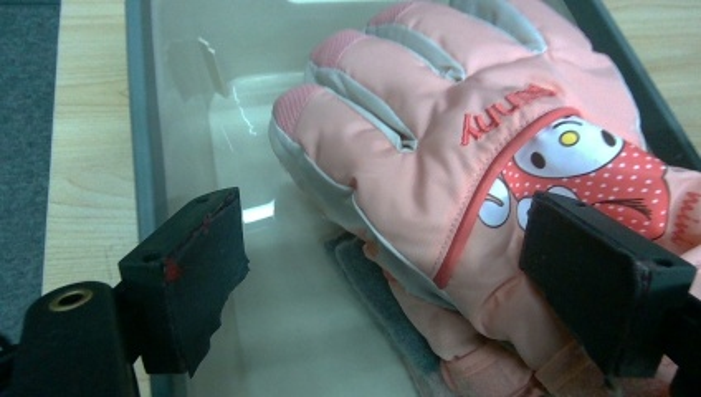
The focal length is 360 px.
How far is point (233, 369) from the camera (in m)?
0.15
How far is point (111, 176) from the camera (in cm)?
18.1
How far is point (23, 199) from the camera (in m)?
0.72
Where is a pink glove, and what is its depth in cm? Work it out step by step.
Position in the image: (433, 95)
Edges: (389, 274), (627, 92)
Apparent size = sqrt((627 - 389)**2 + (274 - 92)**2) = 300 px
Real size ~ 8.1 cm
Distance = focal length * real size / apparent size = 360 * 8.1 / 300 = 9.7 cm
